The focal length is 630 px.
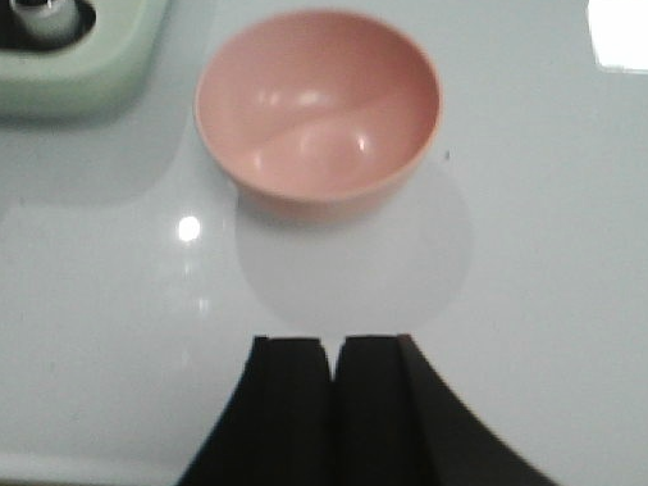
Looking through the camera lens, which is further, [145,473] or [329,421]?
[145,473]

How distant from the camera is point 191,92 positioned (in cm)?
42.1

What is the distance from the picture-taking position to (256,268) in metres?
0.351

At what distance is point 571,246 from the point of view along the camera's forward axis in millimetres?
359

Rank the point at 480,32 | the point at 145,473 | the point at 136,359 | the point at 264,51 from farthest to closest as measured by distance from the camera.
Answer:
the point at 480,32, the point at 264,51, the point at 136,359, the point at 145,473

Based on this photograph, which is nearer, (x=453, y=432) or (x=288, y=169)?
(x=453, y=432)

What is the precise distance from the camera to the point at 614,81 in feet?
1.399

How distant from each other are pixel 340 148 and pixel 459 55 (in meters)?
0.134

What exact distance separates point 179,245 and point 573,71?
289 mm

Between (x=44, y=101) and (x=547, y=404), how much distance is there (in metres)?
0.318

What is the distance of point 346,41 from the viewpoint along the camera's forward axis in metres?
0.367

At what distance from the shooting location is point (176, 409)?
312mm

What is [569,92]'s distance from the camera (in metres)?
0.421

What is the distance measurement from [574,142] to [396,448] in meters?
0.360

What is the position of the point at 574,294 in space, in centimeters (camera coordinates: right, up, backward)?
(13.5, -2.7, -34.4)

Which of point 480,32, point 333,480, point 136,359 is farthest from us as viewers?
point 480,32

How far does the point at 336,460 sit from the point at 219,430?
0.016 m

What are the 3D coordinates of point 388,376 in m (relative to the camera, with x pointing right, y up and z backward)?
(0.010, -0.020, -0.098)

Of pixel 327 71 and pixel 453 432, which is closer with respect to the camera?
pixel 453 432

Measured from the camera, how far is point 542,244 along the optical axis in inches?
14.17

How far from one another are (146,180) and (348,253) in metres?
0.133

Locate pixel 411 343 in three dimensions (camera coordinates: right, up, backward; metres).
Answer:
(0.015, -0.017, -0.107)

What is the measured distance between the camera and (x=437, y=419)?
0.083 m
